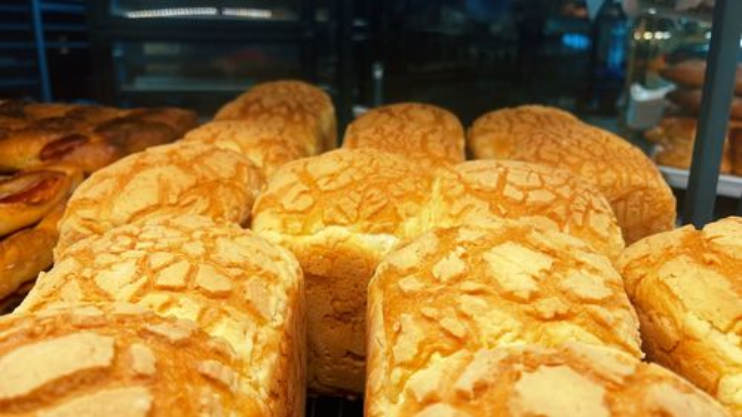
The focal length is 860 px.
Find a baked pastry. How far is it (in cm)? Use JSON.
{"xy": [339, 245], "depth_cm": 43.5}
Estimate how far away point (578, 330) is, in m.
0.330
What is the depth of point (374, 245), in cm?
43.3
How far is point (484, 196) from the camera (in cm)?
43.0
